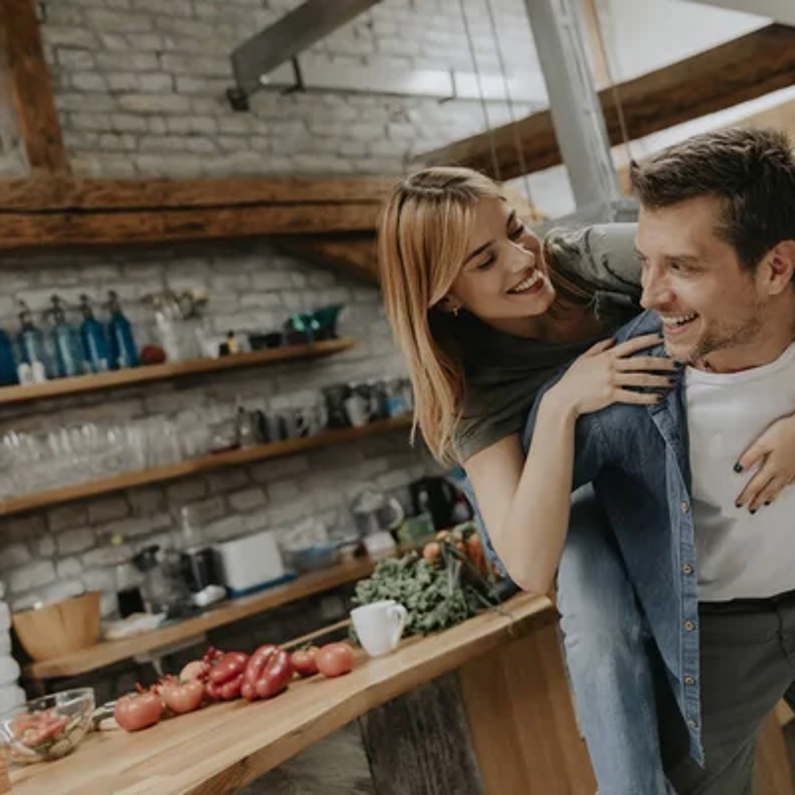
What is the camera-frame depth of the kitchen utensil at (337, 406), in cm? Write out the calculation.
Opposite edges: (334, 383), (340, 428)
Actual span across the line of sight ≈ 24.5 cm
Span in the image = sqrt((340 - 334)^2 + (428 - 383)^2) = 45 px
Focal length ≈ 1040 px
Distance = focal length * actual span / span in the image = 1040 * 24.5 / 45 = 566.2 cm
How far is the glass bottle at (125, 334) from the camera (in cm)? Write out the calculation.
Opposite edges: (114, 291), (127, 368)
Actual span across the line of sight ≈ 36.6 cm
Span in the image = sqrt((127 - 114)^2 + (368 - 291)^2) = 78 px
Distance = focal length * actual span / span in the image = 1040 * 36.6 / 78 = 488.0 cm
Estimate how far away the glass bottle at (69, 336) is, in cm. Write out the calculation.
Opposite edges: (56, 294), (72, 376)
Actual span across the line of sight ≈ 37.5 cm
Span in the image = sqrt((72 - 56)^2 + (376 - 294)^2) = 84 px
Distance = focal length * actual span / span in the image = 1040 * 37.5 / 84 = 464.3 cm
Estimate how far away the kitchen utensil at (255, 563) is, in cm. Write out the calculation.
Opposite edges: (221, 573), (282, 555)
Actual span across the line of sight ≈ 29.8 cm
Span in the image = sqrt((282 - 221)^2 + (573 - 555)^2) = 64 px
Distance = focal length * actual span / span in the image = 1040 * 29.8 / 64 = 484.2 cm
